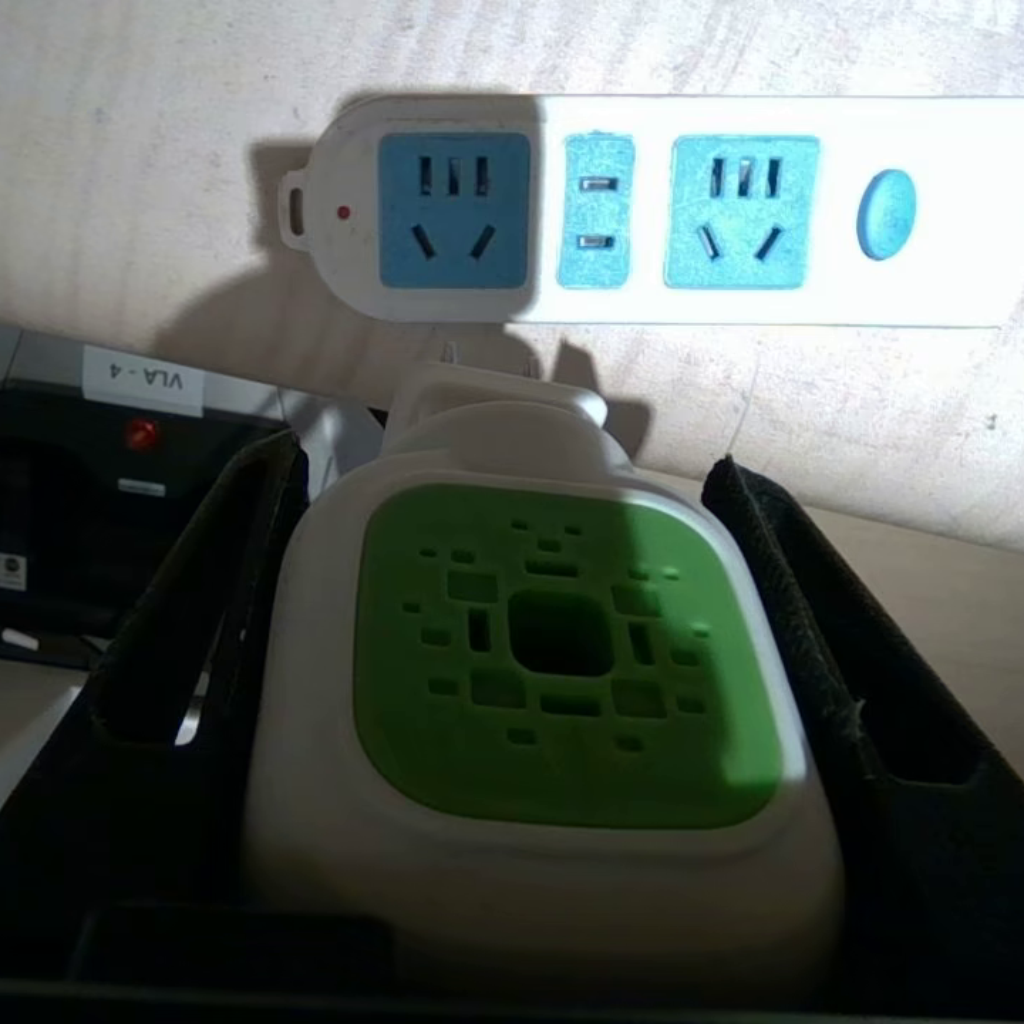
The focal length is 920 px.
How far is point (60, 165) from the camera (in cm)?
23.0
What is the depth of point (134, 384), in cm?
75.7
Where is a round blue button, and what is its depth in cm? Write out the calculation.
Location: (886, 208)
Edge pixels: (881, 259), (892, 170)
Span in the image = sqrt((892 - 881)^2 + (259 - 170)^2) = 90 px
Actual span ≈ 1.9 cm
Depth = focal length * actual span / span in the image = 920 * 1.9 / 90 = 19.4 cm
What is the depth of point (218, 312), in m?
0.244
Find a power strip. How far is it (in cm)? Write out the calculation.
Location: (481, 208)
Edge pixels: (665, 322), (667, 97)
Span in the image = sqrt((667 - 665)^2 + (322 - 97)^2) = 225 px
Actual span ≈ 4.8 cm
Depth = focal length * actual span / span in the image = 920 * 4.8 / 225 = 19.6 cm
